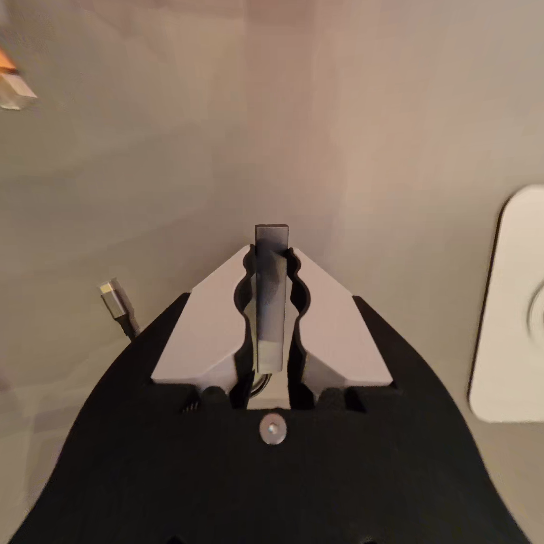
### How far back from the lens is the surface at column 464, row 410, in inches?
Approximately 9.0 in.

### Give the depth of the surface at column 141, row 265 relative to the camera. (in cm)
Approximately 18.0 cm.

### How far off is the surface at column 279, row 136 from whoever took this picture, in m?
0.179 m or so.

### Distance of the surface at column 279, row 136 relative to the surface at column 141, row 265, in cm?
Looks like 14.9 cm.

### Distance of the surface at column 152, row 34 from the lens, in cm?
Roughly 16.2 cm from the viewpoint.

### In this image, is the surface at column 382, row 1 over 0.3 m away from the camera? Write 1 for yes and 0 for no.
0

